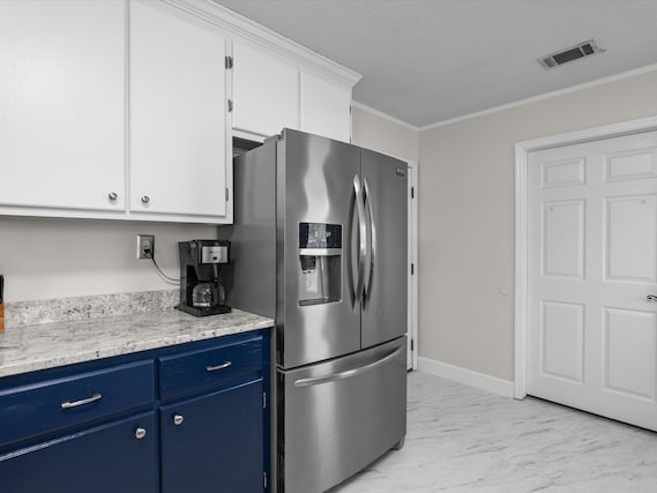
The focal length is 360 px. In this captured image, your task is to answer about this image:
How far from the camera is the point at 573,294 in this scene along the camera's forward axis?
114 inches

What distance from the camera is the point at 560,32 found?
207cm

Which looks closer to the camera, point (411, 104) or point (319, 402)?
point (319, 402)

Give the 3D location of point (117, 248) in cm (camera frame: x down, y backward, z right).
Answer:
(1, -194, -112)

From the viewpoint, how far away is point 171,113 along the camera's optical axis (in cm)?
178

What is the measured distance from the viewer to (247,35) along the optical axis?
2027 millimetres

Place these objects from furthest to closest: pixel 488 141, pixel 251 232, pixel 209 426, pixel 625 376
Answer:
pixel 488 141 > pixel 625 376 > pixel 251 232 > pixel 209 426

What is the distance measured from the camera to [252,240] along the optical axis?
6.25 feet

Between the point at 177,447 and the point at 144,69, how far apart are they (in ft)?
5.47

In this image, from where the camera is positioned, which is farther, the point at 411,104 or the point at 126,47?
the point at 411,104

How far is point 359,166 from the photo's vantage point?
6.53 feet

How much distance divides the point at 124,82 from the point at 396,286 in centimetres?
176

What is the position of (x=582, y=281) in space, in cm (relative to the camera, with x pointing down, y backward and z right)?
(27, -284, 200)

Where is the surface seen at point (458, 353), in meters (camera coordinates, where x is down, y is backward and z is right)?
(1.04, -3.50, 1.26)

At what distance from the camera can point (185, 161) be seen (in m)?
1.83

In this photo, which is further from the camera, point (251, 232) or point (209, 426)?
point (251, 232)

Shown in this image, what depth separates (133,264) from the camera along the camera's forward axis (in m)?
1.99

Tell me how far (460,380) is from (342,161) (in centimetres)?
262

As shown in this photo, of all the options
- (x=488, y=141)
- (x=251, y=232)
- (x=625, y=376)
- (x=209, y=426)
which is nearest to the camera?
(x=209, y=426)

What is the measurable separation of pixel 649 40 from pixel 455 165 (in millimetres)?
1598

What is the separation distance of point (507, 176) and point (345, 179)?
1953mm

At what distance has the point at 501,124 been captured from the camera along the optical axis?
126 inches

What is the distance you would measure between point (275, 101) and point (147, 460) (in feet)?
6.17
